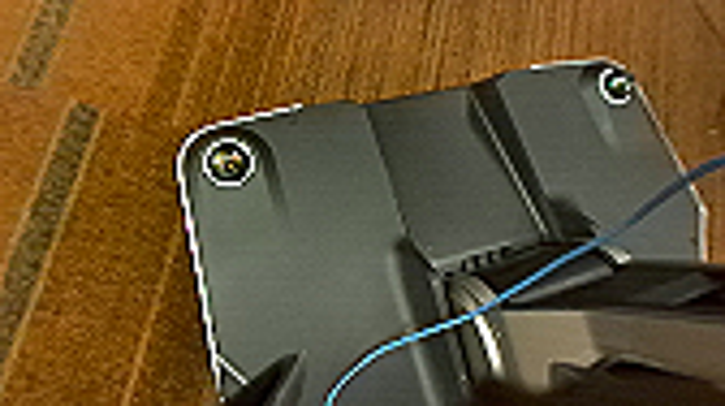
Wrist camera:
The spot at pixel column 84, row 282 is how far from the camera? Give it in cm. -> 62.5
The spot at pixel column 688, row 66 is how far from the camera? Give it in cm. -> 98.6
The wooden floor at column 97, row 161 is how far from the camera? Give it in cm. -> 65.9
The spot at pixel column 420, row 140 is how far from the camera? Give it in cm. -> 52.6
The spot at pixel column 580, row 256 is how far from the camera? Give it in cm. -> 37.1
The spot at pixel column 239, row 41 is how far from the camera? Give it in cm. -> 74.0
